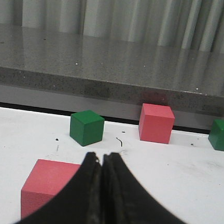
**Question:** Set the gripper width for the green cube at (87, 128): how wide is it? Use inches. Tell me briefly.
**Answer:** The span of the green cube at (87, 128) from edge to edge is 2.5 inches.

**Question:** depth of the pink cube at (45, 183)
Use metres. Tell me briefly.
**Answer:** From where the picture was taken, the pink cube at (45, 183) is about 0.289 metres away.

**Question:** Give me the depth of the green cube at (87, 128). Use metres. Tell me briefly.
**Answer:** From the viewpoint of this photo, the green cube at (87, 128) is 0.468 metres away.

